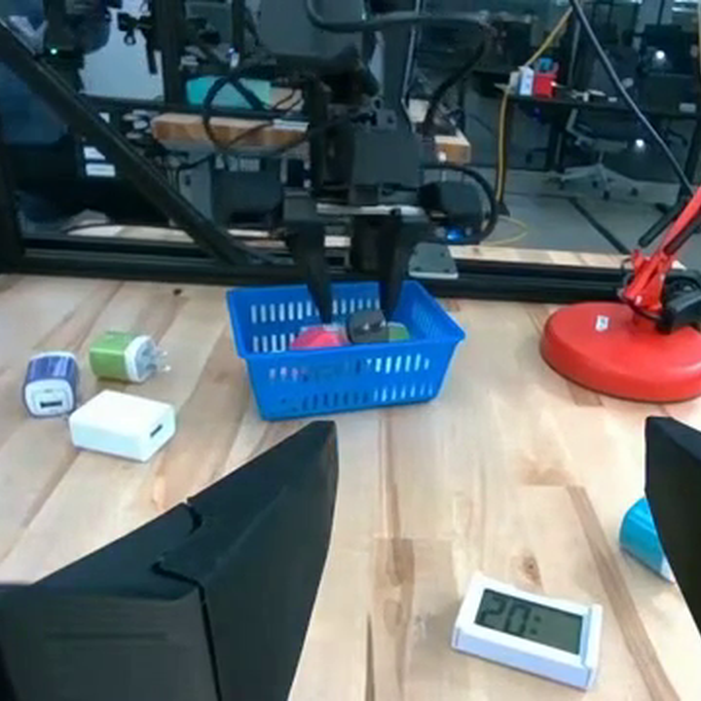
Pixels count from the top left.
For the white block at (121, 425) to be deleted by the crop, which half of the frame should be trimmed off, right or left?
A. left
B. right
A
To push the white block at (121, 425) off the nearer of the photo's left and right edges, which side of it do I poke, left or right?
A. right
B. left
A
